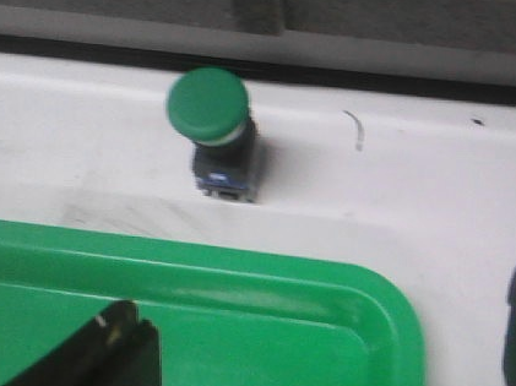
<question>Given the gripper's current pointing direction, how far ahead of the fingertips is the green tray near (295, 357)? Measure in mm. Leave out the unit.</question>
<answer>143</answer>
<question>Operator check: the green tray left or right of TCP?</question>
<answer>left</answer>
<question>State the up/down offset of the green tray from the gripper's pointing line in the gripper frame. Measure in mm.</question>
<answer>down by 113</answer>
